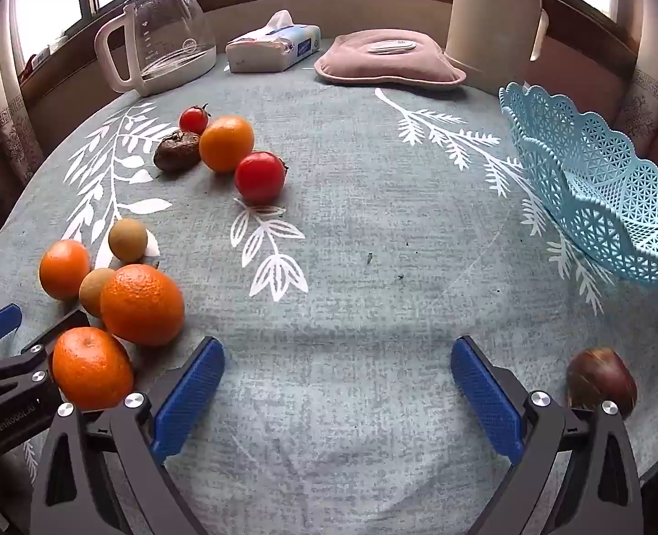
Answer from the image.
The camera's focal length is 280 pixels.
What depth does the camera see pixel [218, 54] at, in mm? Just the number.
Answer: 431
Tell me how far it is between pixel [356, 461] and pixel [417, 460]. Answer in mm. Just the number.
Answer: 23
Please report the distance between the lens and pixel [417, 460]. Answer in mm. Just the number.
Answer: 83
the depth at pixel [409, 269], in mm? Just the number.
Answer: 133
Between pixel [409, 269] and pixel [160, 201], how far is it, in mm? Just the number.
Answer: 169
